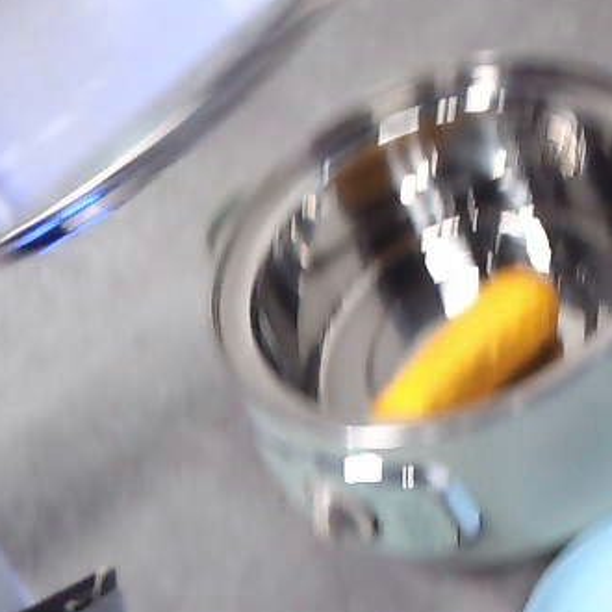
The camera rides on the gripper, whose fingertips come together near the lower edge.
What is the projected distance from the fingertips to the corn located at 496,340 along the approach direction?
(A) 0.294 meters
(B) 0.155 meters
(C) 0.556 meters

A

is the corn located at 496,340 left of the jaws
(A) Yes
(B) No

B

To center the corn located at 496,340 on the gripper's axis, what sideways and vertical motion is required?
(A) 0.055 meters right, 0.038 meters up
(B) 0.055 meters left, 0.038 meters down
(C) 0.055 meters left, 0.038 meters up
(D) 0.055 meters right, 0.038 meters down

D

